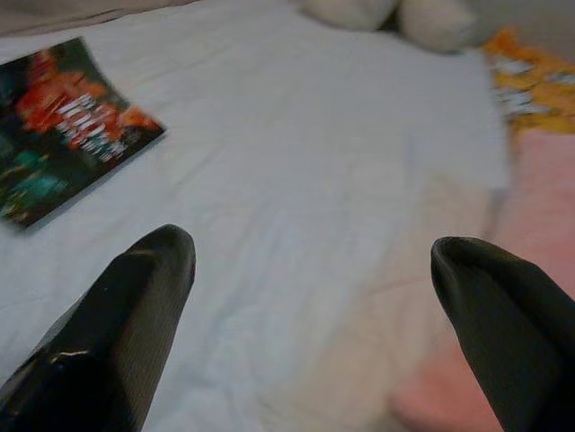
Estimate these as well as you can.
Camera distance of pixel 502,276?
roughly 73 mm
Using depth, how far is pixel 470,251 from the book near 63,125?
roughly 416 mm
Tell which is farther away: the book near 63,125 or pixel 498,61.
pixel 498,61
What is the depth value of pixel 470,251?
roughly 85 mm
How much more remote from the camera is pixel 158,126 than pixel 293,258?
roughly 107 mm
How far from the camera would you say pixel 411,348 is?
roughly 286 mm
What's the depth of pixel 386,175 in this frame?
roughly 462 mm
